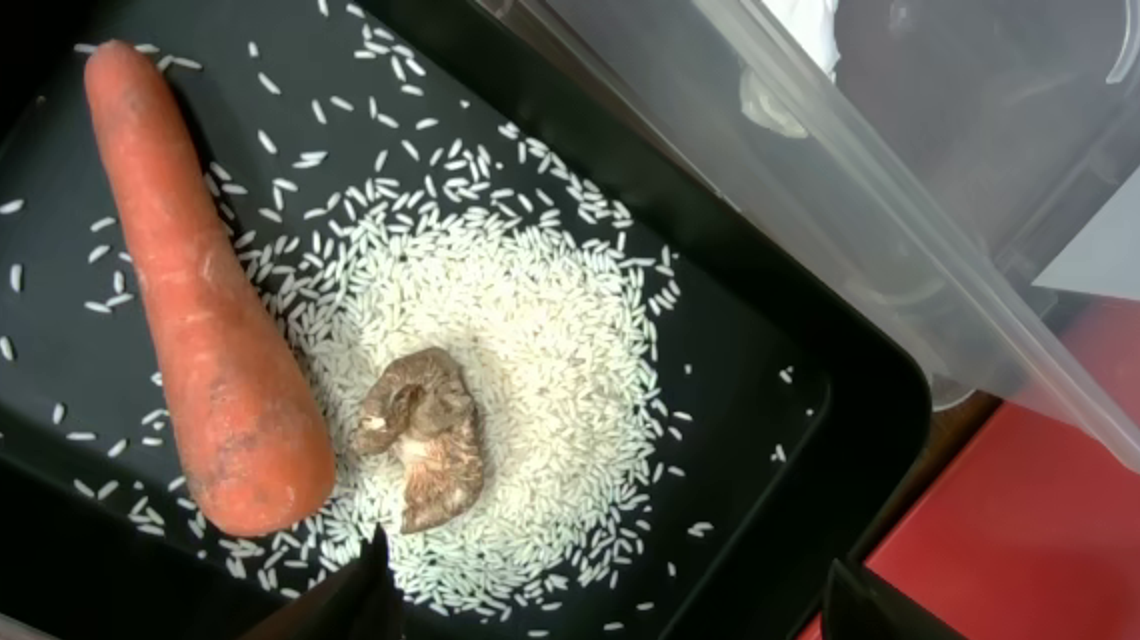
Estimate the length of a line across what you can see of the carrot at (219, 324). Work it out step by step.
Physical size ≈ 12.5 cm
Edge pixels: (143, 56), (278, 529)
Apparent size = √((278 - 143)² + (529 - 56)²) = 492 px
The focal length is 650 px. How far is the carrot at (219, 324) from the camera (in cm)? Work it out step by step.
Depth = focal length · physical size / apparent size = 650 · 12.5 / 492 = 16.5 cm
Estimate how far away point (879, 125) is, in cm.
21.6
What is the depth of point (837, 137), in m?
0.11
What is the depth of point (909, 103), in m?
0.22
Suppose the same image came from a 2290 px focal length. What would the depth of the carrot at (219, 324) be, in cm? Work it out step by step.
Depth = focal length · physical size / apparent size = 2290 · 12.5 / 492 = 58.2 cm
